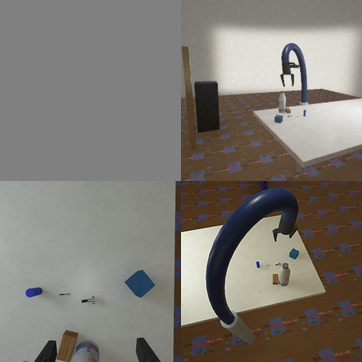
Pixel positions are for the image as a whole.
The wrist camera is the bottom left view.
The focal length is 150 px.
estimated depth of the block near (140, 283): 33.0 cm.
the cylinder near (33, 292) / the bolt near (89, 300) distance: 12.5 cm.
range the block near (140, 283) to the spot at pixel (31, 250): 27.8 cm.
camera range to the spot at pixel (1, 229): 39.2 cm.
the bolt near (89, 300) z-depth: 36.1 cm.
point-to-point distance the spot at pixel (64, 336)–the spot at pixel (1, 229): 30.5 cm.
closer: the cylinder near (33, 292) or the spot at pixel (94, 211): The cylinder near (33, 292).
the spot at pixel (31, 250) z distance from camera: 38.6 cm.
